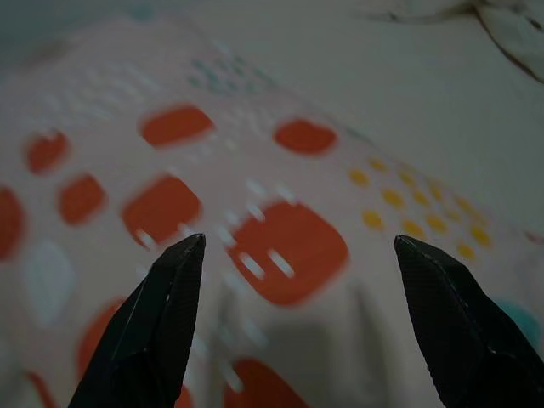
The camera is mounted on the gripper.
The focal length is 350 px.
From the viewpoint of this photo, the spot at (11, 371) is 0.23 m away.
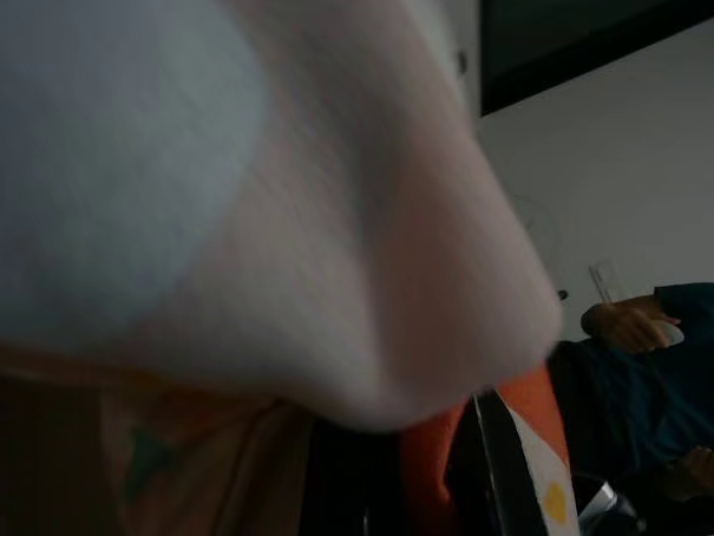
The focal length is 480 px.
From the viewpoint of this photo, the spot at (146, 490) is 0.10 m away.
